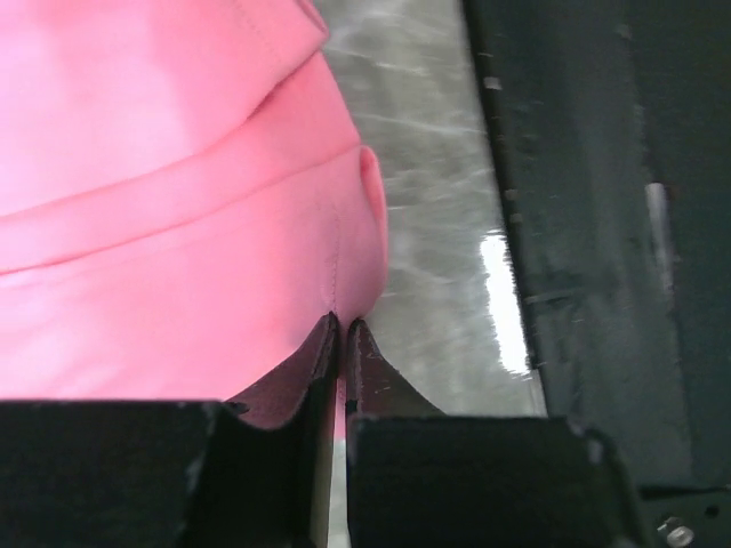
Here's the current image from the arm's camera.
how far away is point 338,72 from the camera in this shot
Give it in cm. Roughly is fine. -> The depth is 21 cm.
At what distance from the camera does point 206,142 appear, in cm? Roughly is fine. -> 21 cm, roughly.
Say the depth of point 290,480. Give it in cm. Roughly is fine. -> Maybe 5 cm.
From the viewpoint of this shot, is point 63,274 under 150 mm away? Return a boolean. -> False
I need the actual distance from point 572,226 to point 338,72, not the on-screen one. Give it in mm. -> Approximately 133 mm.
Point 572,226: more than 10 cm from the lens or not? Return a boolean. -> True
